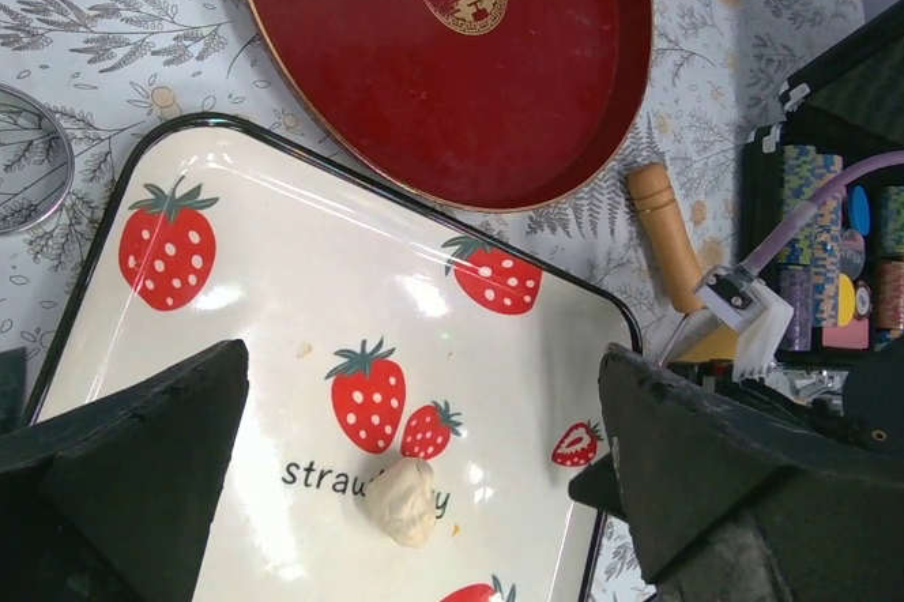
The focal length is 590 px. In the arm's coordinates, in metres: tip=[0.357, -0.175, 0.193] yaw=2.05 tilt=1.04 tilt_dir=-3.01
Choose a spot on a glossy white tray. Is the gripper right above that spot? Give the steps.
Glossy white tray: at (296, 262)
Going straight down, the gripper lands at: (248, 337)
Gap right in the image: about 0.023 m
Gap up in the image: about 0.040 m
Image right, in the arm's axes = (cos(yaw), sin(yaw)) = (cos(2.05), sin(2.05)) = (-0.461, 0.887)
Image up, in the arm's axes = (-sin(yaw), cos(yaw)) = (-0.887, -0.461)
Move = gap right * image right + gap up * image up = 0.023 * (-0.461, 0.887) + 0.040 * (-0.887, -0.461) = (-0.046, 0.002) m
Target = tip + move = (0.357, -0.175) + (-0.046, 0.002) = (0.311, -0.173) m
Distance to move = sqrt((-0.046)^2 + 0.002^2) = 0.046 m
Lined up (within 0.02 m)? 0.046 >= 0.02, so no
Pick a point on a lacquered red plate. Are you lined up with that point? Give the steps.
Lacquered red plate: at (391, 86)
Going straight down, the gripper lands at: (248, 337)
Gap right in the image: about 0.076 m
Gap up in the image: about 0.146 m
Image right, in the arm's axes = (cos(yaw), sin(yaw)) = (cos(2.05), sin(2.05)) = (-0.461, 0.887)
Image up, in the arm's axes = (-sin(yaw), cos(yaw)) = (-0.887, -0.461)
Move = gap right * image right + gap up * image up = 0.076 * (-0.461, 0.887) + 0.146 * (-0.887, -0.461) = (-0.165, 0.000) m
Target = tip + move = (0.357, -0.175) + (-0.165, 0.000) = (0.192, -0.175) m
Distance to move = sqrt((-0.165)^2 + 0.000^2) = 0.165 m
Lined up (within 0.02 m)? 0.165 >= 0.02, so no
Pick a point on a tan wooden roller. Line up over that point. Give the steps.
Tan wooden roller: at (666, 234)
Going straight down, the gripper lands at: (248, 337)
Gap right in the image: about 0.294 m
Gap up in the image: about 0.074 m
Image right, in the arm's axes = (cos(yaw), sin(yaw)) = (cos(2.05), sin(2.05)) = (-0.461, 0.887)
Image up, in the arm's axes = (-sin(yaw), cos(yaw)) = (-0.887, -0.461)
Move = gap right * image right + gap up * image up = 0.294 * (-0.461, 0.887) + 0.074 * (-0.887, -0.461) = (-0.201, 0.227) m
Target = tip + move = (0.357, -0.175) + (-0.201, 0.227) = (0.156, 0.052) m
Distance to move = sqrt((-0.201)^2 + 0.227^2) = 0.303 m
Already lined up (within 0.02 m)? 0.303 >= 0.02, so no
